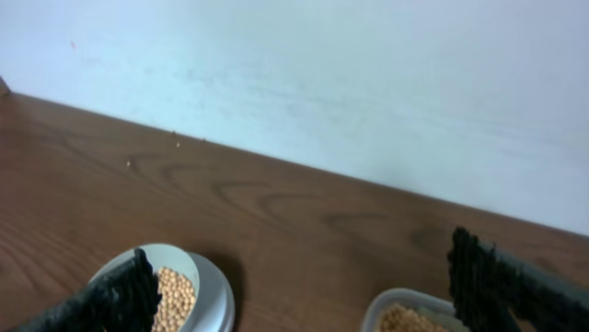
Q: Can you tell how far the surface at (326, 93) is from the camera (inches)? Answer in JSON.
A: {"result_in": 17.9}
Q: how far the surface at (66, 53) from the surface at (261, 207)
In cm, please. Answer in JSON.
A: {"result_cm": 53.1}
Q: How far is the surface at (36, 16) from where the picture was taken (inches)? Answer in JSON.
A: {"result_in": 22.9}
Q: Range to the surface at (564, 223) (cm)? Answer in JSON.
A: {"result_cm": 44.0}
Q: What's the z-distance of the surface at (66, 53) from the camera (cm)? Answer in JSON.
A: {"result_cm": 61.7}
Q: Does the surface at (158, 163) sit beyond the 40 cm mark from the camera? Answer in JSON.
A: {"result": true}
